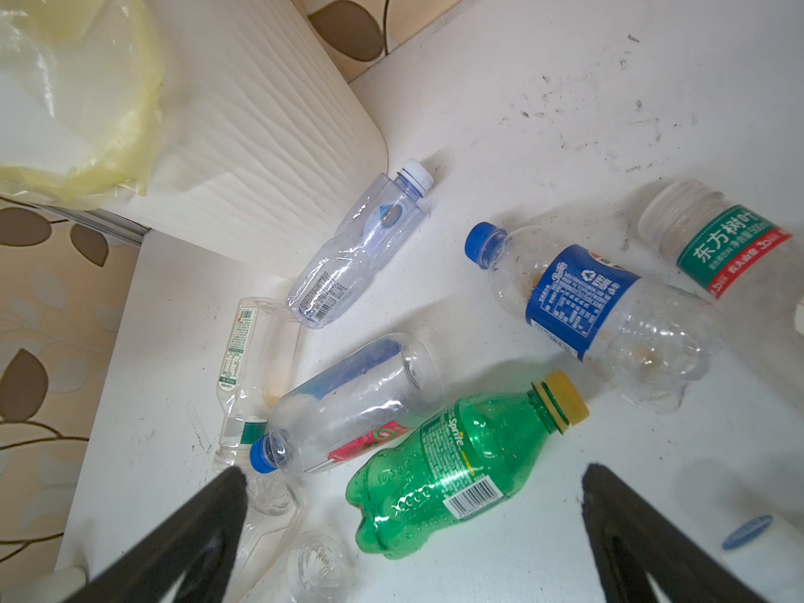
How far is the small green plastic bottle from me, looking through this camera? I need it in inches. Digits only.
Answer: 7.8
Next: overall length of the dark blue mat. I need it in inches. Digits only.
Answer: Not in this picture.
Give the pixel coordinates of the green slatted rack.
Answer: Green slatted rack not visible.
